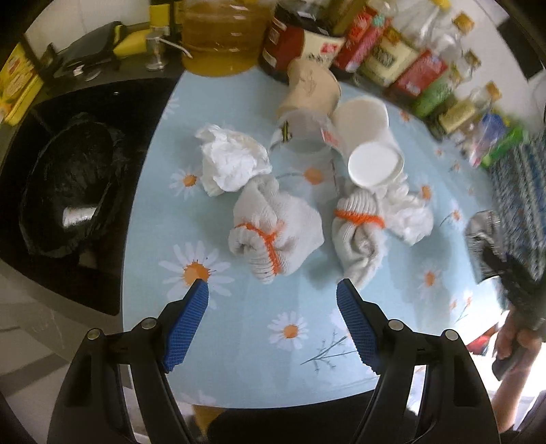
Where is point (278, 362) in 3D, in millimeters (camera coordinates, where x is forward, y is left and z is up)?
(177, -4, -132)

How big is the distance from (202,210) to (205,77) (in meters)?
0.188

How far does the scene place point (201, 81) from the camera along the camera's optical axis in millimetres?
215

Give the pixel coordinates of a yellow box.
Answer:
(17, 85)

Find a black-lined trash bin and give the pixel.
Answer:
[68,184]

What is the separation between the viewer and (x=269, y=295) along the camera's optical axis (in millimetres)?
188

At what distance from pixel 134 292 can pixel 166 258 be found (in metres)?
0.048

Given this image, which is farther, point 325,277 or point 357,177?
point 325,277

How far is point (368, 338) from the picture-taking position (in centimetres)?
7.2

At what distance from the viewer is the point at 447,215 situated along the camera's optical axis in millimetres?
275

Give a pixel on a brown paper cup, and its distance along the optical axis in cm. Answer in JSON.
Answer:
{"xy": [311, 88], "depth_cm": 18.6}

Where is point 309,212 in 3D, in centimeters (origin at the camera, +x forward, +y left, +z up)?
(18.2, -3.0, 1.4)

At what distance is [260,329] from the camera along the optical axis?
0.180m

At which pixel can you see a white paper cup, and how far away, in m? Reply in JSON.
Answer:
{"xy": [369, 150], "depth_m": 0.152}

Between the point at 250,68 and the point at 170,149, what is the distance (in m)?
0.168

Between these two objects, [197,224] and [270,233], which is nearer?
[270,233]

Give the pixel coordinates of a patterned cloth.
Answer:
[519,205]

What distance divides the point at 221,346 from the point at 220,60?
0.321 metres

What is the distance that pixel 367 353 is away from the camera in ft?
0.227

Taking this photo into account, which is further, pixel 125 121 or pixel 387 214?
pixel 125 121

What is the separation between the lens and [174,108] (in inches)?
7.87

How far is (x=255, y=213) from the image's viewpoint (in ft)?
0.482
